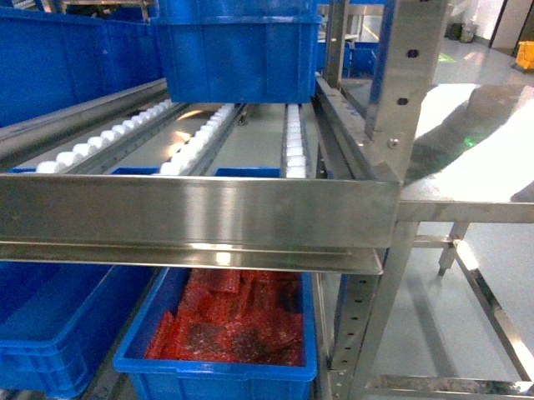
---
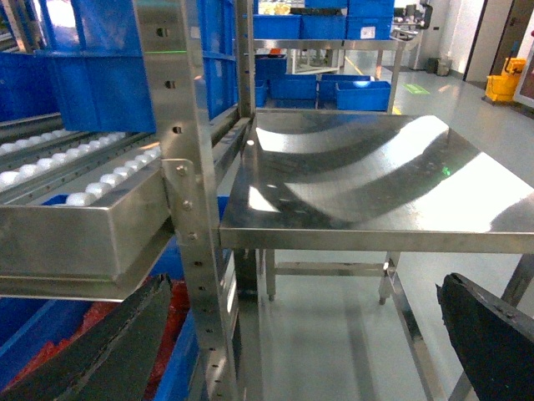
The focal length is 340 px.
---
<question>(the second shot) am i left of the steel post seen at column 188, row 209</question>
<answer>No</answer>
